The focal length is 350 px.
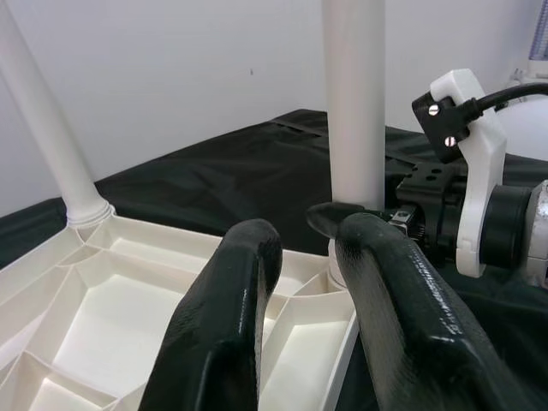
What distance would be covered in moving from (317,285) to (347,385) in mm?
81

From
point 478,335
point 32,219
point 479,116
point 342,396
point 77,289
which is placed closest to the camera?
point 478,335

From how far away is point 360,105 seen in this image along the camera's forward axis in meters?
0.206

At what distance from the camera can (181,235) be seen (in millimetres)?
394

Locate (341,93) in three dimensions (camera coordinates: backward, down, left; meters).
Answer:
(-0.208, -0.066, -0.039)

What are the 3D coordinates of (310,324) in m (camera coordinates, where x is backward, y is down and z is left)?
(-0.275, 0.096, -0.027)

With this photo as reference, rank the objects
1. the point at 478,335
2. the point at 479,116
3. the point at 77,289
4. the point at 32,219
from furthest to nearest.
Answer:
the point at 32,219 → the point at 77,289 → the point at 479,116 → the point at 478,335

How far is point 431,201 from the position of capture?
0.203 meters

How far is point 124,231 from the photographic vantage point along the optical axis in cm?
42.4

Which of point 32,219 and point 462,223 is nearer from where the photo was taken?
point 462,223

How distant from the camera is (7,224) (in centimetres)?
47.5

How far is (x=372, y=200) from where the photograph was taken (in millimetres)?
234

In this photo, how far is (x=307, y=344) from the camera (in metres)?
0.259

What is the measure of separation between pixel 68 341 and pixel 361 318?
12.19 inches

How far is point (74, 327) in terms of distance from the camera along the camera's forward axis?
0.315 metres

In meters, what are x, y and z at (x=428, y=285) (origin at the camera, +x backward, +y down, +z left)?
(-0.062, 0.015, -0.027)

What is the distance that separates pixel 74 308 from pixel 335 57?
12.65 inches

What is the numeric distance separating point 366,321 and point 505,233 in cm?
14.2

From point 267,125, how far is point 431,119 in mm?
604

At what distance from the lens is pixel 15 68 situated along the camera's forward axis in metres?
0.335

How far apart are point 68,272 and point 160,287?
96mm

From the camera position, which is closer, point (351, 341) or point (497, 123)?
point (497, 123)

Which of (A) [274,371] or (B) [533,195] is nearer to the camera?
(B) [533,195]
